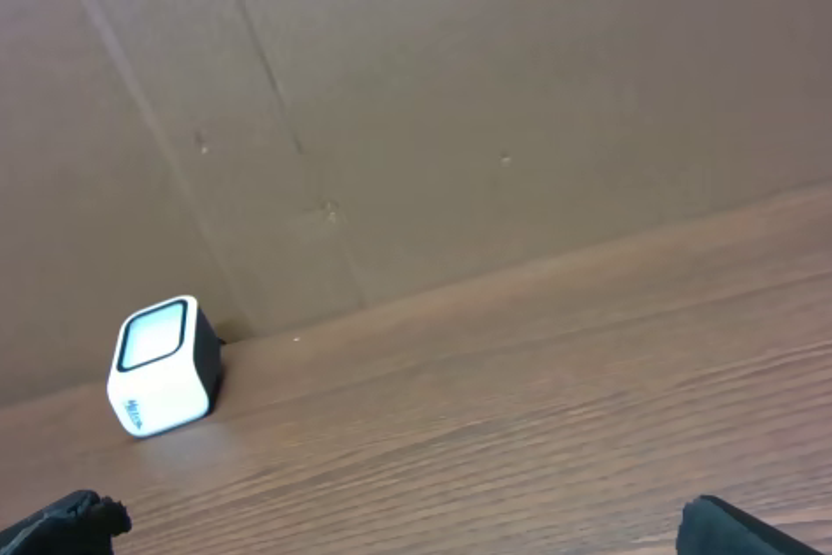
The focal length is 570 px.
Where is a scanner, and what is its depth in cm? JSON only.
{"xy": [162, 366], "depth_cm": 53.3}
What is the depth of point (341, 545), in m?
0.345
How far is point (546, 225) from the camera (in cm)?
60.2
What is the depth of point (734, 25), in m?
0.503
